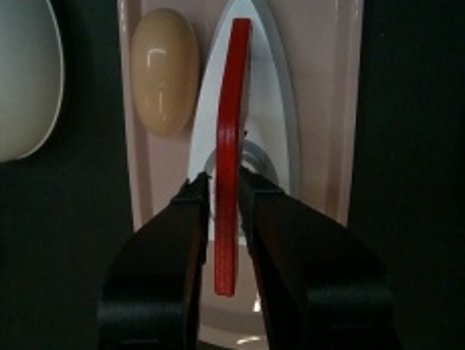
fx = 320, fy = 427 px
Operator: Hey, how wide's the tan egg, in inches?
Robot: 1.7 inches
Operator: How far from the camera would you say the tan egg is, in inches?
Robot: 7.5 inches
